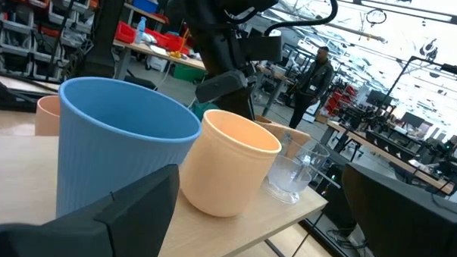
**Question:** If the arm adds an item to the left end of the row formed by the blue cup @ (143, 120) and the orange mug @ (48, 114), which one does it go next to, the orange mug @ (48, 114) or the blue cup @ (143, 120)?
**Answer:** The orange mug

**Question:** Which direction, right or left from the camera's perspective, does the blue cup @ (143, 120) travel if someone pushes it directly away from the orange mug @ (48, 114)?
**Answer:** Right

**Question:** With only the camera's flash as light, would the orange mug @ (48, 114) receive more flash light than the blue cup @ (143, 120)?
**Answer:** No

